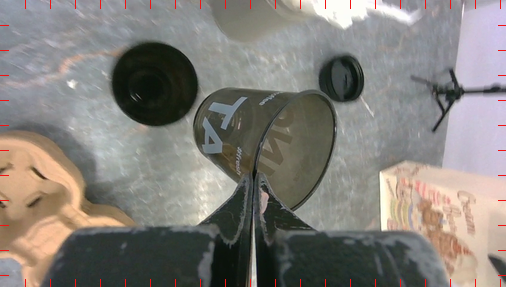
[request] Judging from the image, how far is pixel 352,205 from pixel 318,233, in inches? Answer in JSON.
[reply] {"answer_in": 24.3}
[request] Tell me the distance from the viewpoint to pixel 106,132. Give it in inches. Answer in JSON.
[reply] {"answer_in": 13.3}
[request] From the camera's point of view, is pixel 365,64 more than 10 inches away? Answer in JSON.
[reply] {"answer": true}
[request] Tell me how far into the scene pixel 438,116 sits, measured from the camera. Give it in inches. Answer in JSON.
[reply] {"answer_in": 28.7}
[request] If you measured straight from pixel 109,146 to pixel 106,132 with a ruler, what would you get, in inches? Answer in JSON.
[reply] {"answer_in": 0.7}
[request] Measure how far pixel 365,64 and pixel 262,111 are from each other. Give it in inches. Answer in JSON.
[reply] {"answer_in": 19.6}
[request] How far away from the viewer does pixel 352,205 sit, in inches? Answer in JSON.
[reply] {"answer_in": 23.5}
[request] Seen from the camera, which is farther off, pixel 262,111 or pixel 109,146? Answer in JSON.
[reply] {"answer": "pixel 109,146"}
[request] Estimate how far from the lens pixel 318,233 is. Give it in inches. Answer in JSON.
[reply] {"answer_in": 1.3}
